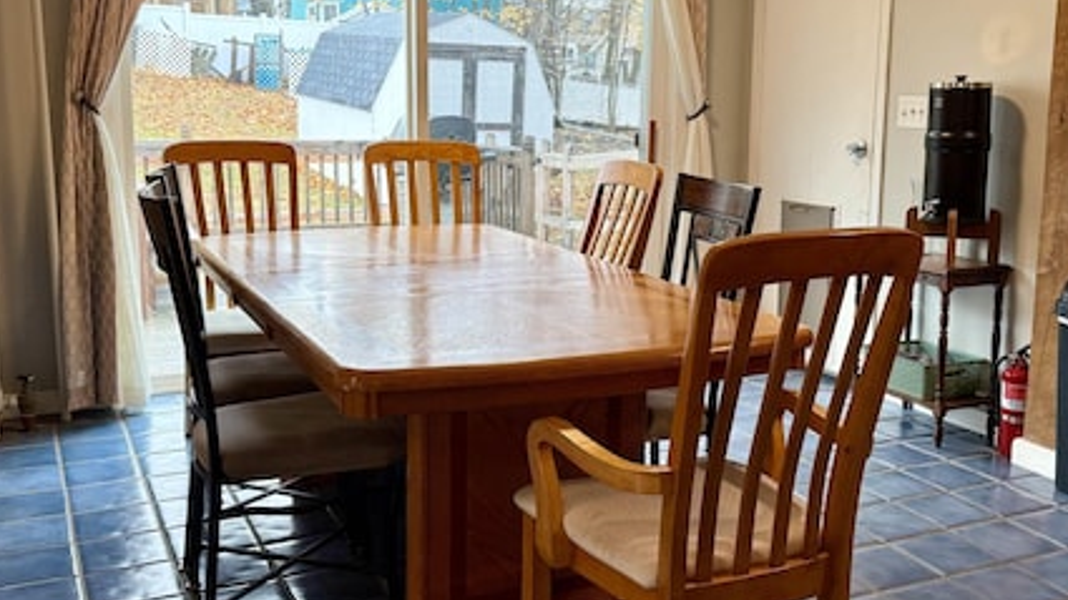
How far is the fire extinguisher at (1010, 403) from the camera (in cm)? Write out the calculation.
Edges: (1014, 351), (1009, 459)
True size ≈ 37.3 cm
Apparent size = √((1014 - 1009)² + (459 - 351)²) = 108 px
Focal length ≈ 1100 px
Depth = focal length · true size / apparent size = 1100 · 37.3 / 108 = 379.9 cm
